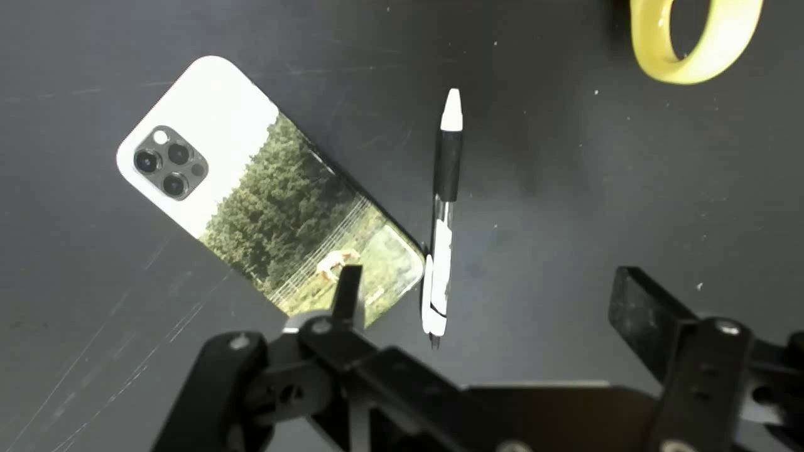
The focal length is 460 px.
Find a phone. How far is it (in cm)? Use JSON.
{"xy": [276, 189], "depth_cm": 22.4}
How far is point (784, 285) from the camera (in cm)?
26.9
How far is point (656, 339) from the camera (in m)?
0.133
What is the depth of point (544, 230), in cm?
24.8
